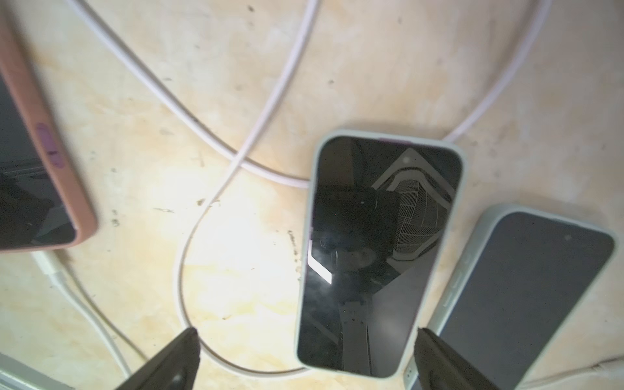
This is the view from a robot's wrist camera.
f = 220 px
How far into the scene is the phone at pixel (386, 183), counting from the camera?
About 11.6 centimeters

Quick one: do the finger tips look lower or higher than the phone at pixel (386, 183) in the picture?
Lower

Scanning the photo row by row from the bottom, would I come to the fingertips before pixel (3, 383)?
No

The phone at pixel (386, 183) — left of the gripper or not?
No

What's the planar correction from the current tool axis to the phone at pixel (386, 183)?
3.6 centimeters to the right; 4.6 centimeters up

